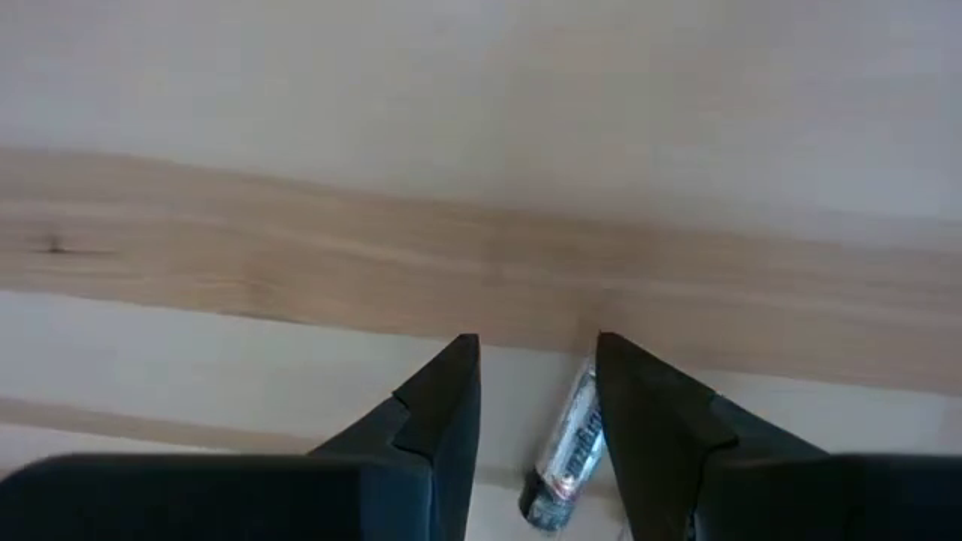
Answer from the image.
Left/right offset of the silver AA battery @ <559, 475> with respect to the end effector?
1.0 cm to the right
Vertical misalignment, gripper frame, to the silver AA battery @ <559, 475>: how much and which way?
4.4 cm down
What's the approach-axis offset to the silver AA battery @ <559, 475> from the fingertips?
1.1 cm
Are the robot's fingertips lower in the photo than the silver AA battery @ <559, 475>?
no
